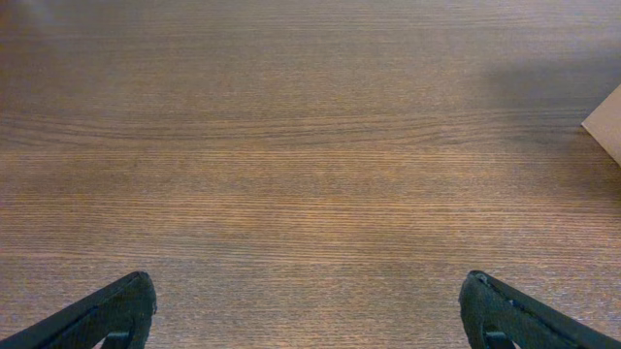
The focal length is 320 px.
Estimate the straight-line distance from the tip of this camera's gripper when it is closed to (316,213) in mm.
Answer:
136

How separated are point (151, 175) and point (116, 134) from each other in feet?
0.217

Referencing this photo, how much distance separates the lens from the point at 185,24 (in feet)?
1.255

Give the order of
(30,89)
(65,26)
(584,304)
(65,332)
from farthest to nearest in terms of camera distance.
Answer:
1. (65,26)
2. (30,89)
3. (584,304)
4. (65,332)

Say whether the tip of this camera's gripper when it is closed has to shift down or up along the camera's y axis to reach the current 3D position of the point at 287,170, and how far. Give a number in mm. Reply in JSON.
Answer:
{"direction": "up", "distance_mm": 38}

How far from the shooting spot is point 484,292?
0.083 meters

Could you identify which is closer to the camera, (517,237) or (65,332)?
(65,332)

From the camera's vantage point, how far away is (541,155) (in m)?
0.249

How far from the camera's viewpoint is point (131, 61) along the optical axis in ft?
1.134

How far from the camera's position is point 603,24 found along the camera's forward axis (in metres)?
0.343

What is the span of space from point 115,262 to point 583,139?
14.69 inches

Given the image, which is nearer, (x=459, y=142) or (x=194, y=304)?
(x=194, y=304)

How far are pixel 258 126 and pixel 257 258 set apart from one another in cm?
12.1

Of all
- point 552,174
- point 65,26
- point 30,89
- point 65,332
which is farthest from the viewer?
point 65,26

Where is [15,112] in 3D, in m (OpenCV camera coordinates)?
(-0.292, -0.062, 0.307)

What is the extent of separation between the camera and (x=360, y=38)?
349 millimetres

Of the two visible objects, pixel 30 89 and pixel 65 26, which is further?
pixel 65 26

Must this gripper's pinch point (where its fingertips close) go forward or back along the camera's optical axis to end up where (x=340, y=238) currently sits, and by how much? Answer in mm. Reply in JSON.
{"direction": "forward", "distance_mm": 124}

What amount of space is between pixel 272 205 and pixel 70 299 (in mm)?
145

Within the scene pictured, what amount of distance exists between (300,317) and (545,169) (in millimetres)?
216

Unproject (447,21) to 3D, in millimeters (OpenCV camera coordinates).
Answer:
(157, -177, 359)

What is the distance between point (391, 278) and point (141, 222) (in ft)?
0.602

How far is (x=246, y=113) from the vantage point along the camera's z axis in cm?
29.1

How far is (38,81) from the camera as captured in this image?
1.093 feet

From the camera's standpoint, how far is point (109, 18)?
1.305 feet

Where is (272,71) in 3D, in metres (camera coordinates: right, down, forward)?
(-0.040, -0.107, 0.324)

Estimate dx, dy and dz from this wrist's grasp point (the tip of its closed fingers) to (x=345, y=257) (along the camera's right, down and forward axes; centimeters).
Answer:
(2.4, 2.1, 11.7)
